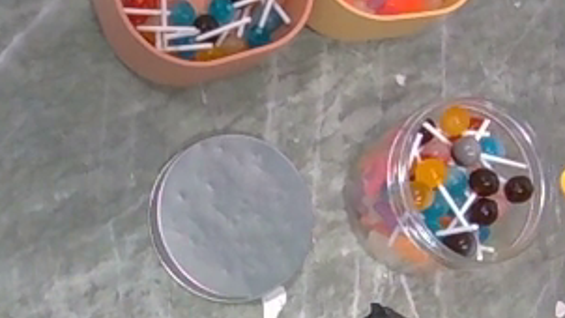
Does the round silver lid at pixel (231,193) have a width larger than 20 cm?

no

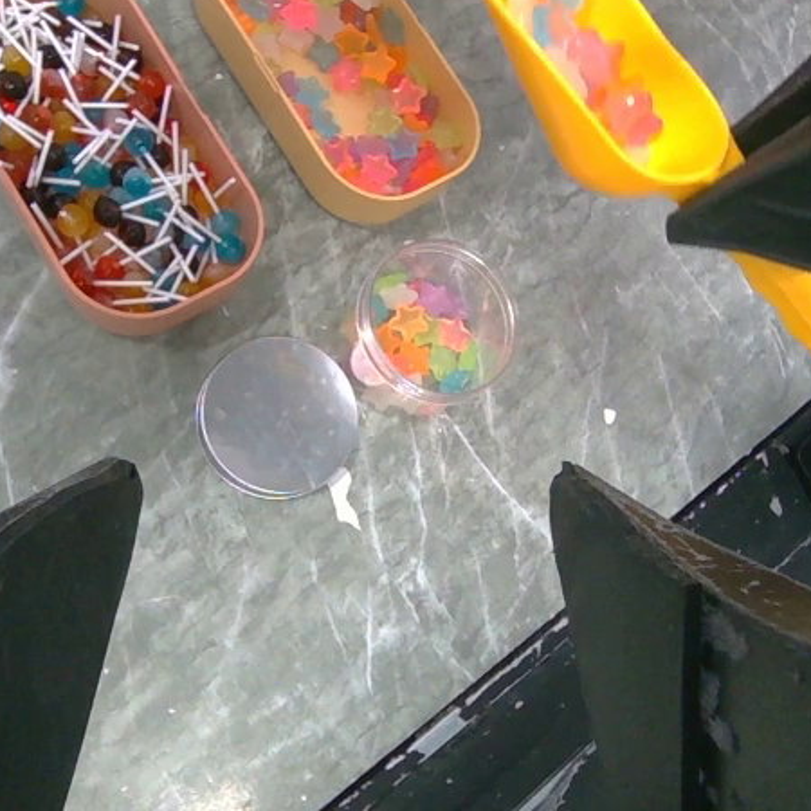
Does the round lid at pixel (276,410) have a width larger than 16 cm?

no

